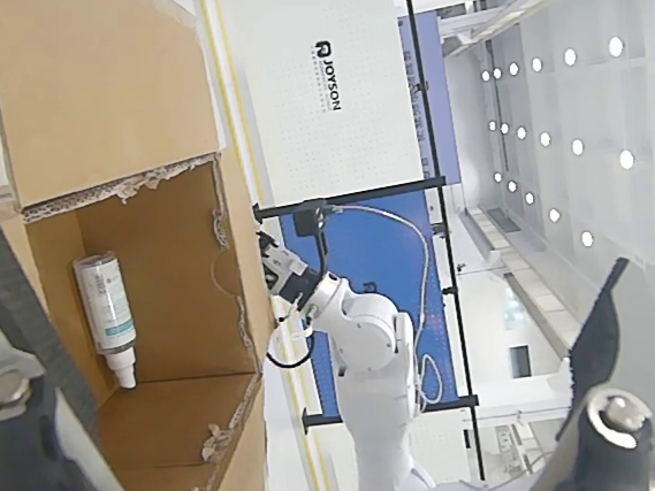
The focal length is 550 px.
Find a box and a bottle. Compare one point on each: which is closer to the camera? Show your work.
Box: at (113, 160), depth ≈ 27.4 cm
Bottle: at (98, 274), depth ≈ 50.2 cm
Comparison: 27.4 < 50.2
Closer: box
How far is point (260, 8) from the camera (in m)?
3.036
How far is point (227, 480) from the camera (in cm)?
41.6
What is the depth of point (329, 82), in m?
3.100
